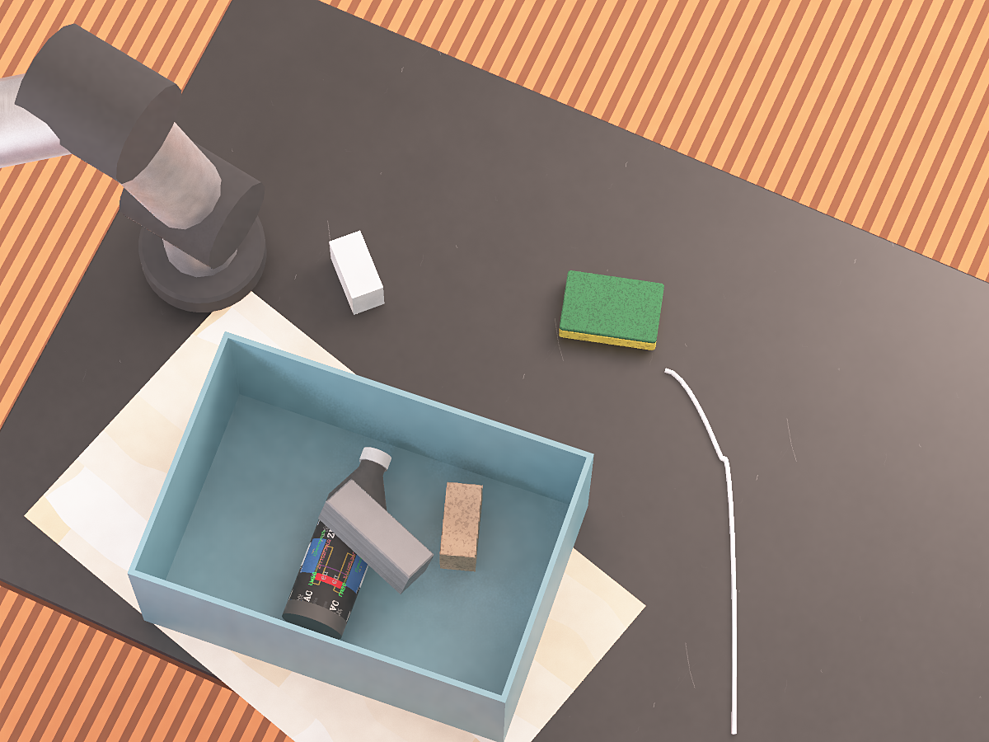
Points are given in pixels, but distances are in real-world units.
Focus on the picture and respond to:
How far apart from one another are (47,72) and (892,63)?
1872mm

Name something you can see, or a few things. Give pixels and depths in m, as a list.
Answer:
- box [461,526]: 3.186 m
- bottle [335,562]: 3.161 m

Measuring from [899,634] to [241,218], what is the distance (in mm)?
776

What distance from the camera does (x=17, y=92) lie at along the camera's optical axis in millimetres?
2771

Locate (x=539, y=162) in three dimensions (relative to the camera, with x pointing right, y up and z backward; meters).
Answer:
(0.047, 0.219, -3.379)

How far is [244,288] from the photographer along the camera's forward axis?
10.821ft

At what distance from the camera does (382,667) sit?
3045mm

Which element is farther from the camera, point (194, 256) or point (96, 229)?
point (96, 229)

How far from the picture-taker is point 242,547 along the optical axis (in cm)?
323.0

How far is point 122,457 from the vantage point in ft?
10.71

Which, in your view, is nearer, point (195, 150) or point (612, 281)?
point (195, 150)

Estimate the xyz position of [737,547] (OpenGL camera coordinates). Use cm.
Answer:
(24.5, -17.8, -323.9)

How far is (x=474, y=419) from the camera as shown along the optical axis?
310.2 centimetres

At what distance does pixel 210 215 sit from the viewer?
3.14 metres

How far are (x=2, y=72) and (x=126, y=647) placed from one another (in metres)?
0.83

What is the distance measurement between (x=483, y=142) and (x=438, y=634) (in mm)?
538

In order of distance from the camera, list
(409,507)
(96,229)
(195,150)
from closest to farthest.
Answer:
(195,150) → (409,507) → (96,229)

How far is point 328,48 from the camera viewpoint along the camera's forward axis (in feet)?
11.22
